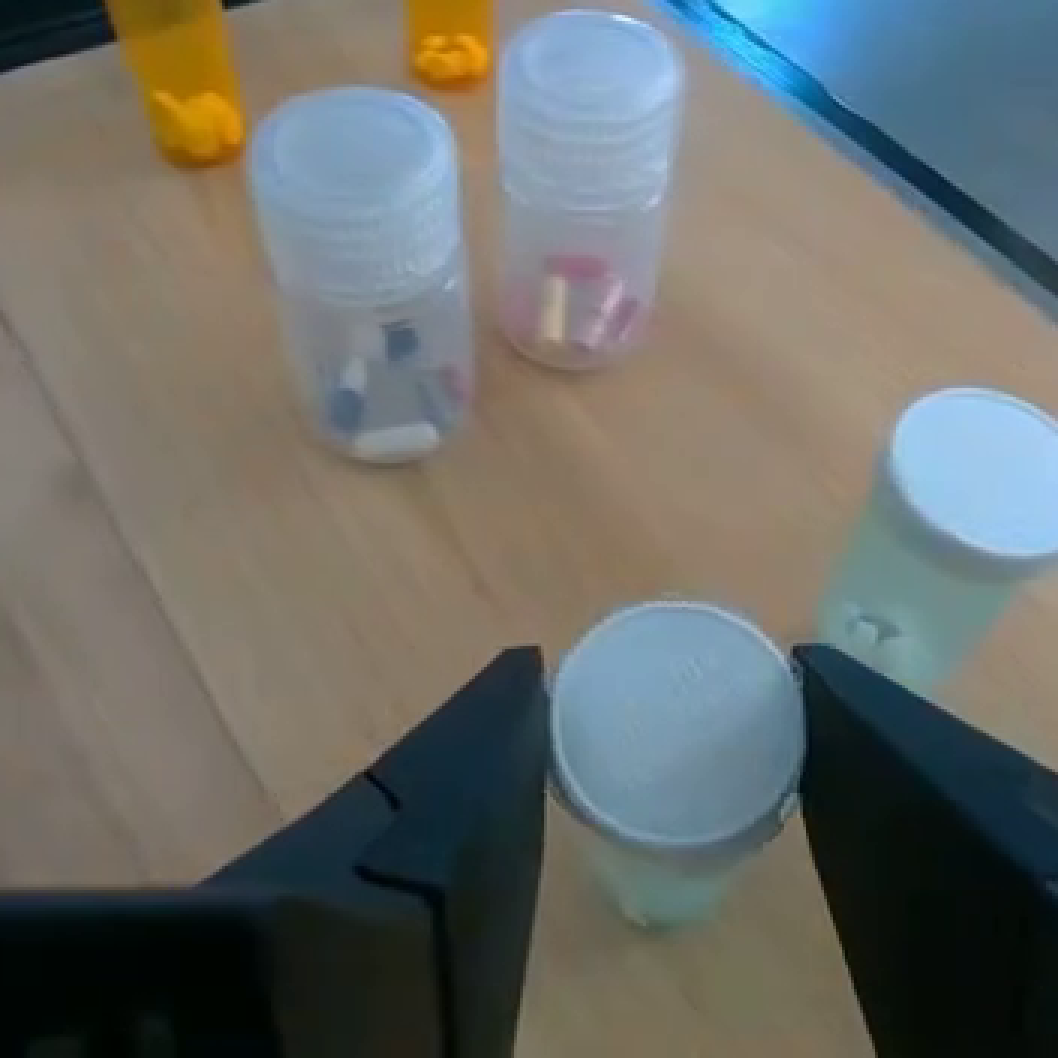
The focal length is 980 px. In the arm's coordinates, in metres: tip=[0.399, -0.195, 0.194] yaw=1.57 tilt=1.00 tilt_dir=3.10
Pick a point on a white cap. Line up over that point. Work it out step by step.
White cap: at (677, 698)
Where the gripper would land: (684, 684)
Gap right in the picture ≈ -0.003 m
Gap up in the picture ≈ -0.006 m
Picture right, in the arm's axes = (cos(yaw), sin(yaw)) = (cos(1.57), sin(1.57)) = (0.001, 1.000)
Picture up, in the arm's axes = (-sin(yaw), cos(yaw)) = (-1.000, 0.001)
Move = gap right × picture right + gap up × picture up = -0.003 × (0.001, 1.000) + (-0.006) × (-1.000, 0.001) = (0.006, -0.003) m
Target = tip + move = (0.399, -0.195) + (0.006, -0.003) = (0.405, -0.198) m
Length of the move = √(0.006² + (-0.003)²) = 0.007 m
Lined up before the move (within 0.02 m)? 0.007 < 0.02, so yes
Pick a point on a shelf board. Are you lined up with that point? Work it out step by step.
Shelf board: at (94, 611)
Where the gripper would land: (684, 684)
Gap right in the picture ≈ -0.167 m
Gap up in the picture ≈ 0.119 m
Picture right, in the arm's axes = (cos(yaw), sin(yaw)) = (cos(1.57), sin(1.57)) = (0.001, 1.000)
Picture up, in the arm's axes = (-sin(yaw), cos(yaw)) = (-1.000, 0.001)
Move = gap right × picture right + gap up × picture up = -0.167 × (0.001, 1.000) + 0.119 × (-1.000, 0.001) = (-0.119, -0.167) m
Target = tip + move = (0.399, -0.195) + (-0.119, -0.167) = (0.280, -0.362) m
Length of the move = √((-0.119)² + (-0.167)²) = 0.205 m
Lined up (within 0.02 m)? 0.205 ≥ 0.02, so no
